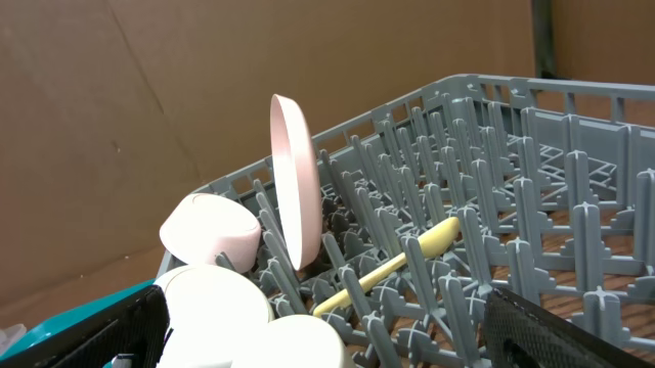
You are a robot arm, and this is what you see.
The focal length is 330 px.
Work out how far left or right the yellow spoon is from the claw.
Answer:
9.5 centimetres to the right.
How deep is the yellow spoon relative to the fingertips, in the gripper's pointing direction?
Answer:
17.1 centimetres.
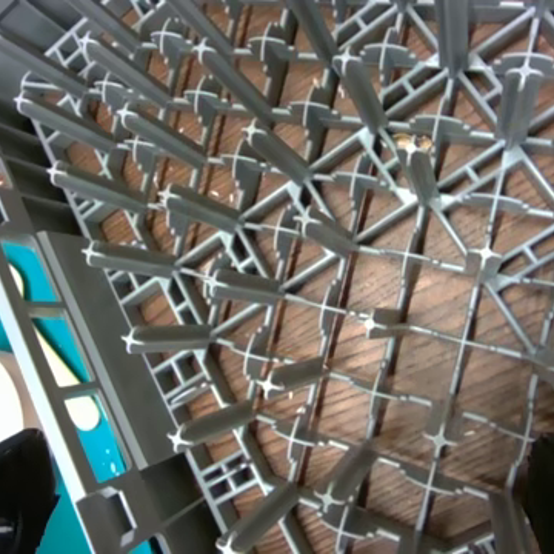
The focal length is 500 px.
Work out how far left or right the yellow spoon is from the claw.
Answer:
14.3 centimetres to the left.
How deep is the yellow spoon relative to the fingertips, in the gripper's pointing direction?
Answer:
20.3 centimetres.
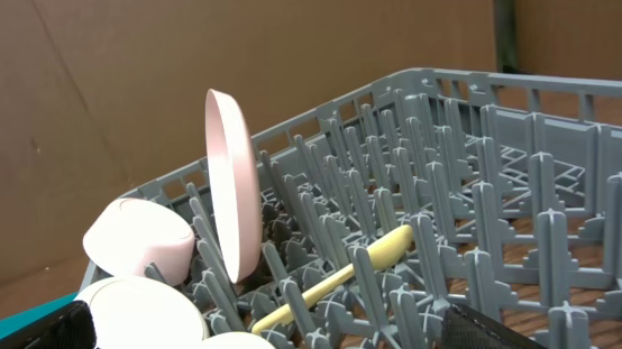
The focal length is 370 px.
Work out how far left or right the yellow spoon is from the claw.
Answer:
9.6 centimetres to the right.
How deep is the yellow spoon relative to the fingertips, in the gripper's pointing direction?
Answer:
17.3 centimetres.
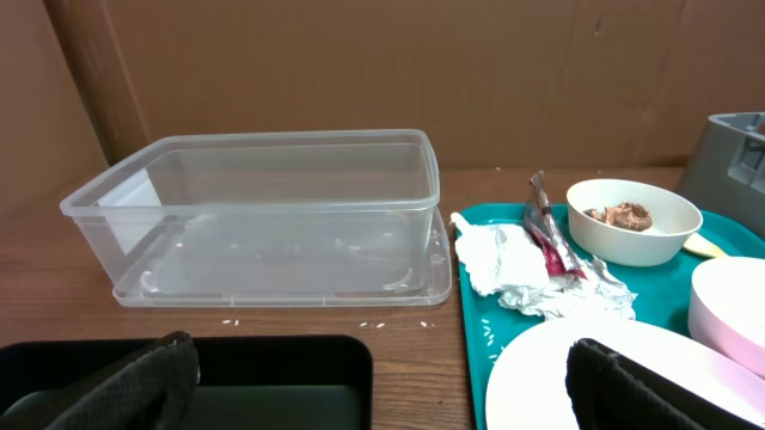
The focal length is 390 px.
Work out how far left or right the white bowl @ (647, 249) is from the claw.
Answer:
24.3 centimetres to the right.
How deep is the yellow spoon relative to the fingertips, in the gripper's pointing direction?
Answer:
26.3 centimetres.
